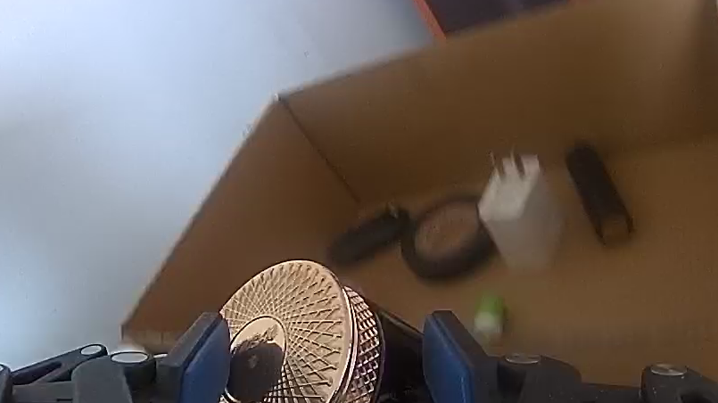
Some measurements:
Question: The white charger doesn't move, so does the gold lid have to travel farther from the camera or closer to the camera to get to it?
Answer: farther

Question: right or left: where does the gold lid have to go to get to the white charger?
Answer: right

Question: Ignoring left and right, is the gold lid up or down from the white charger in the picture?
Answer: down

